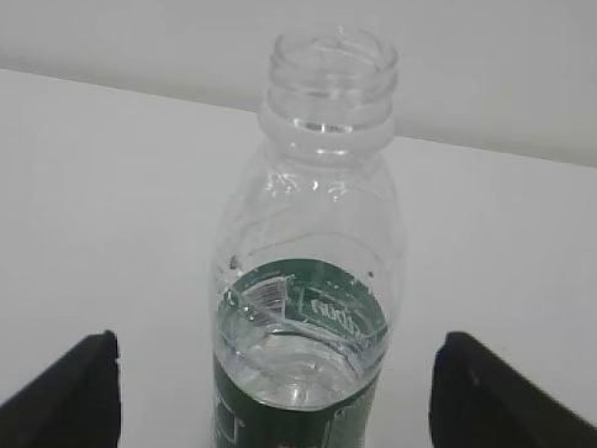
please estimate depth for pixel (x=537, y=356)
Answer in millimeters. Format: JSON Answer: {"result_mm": 302}
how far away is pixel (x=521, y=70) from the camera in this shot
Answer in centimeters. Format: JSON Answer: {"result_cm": 43.0}
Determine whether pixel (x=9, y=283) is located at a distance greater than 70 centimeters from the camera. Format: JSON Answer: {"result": false}
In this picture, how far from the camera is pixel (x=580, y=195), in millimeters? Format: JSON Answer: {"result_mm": 413}
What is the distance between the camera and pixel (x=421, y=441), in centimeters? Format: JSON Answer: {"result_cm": 26.1}
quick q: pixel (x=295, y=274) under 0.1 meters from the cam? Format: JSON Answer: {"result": false}
